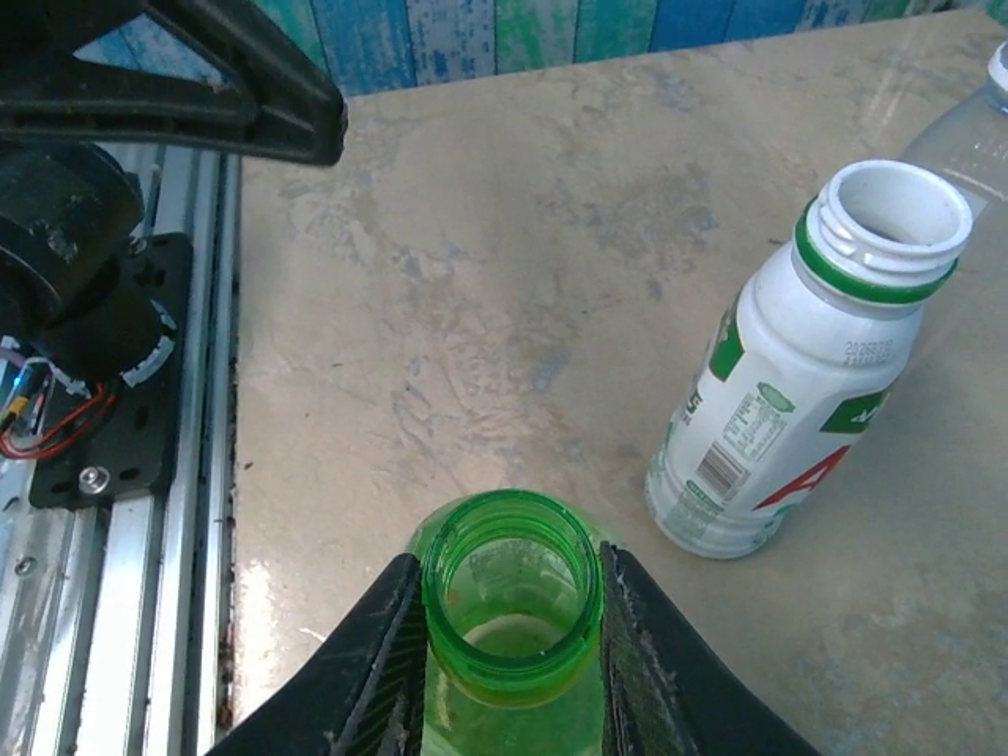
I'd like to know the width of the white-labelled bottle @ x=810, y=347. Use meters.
0.055 m

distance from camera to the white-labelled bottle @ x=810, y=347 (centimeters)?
17.7 cm

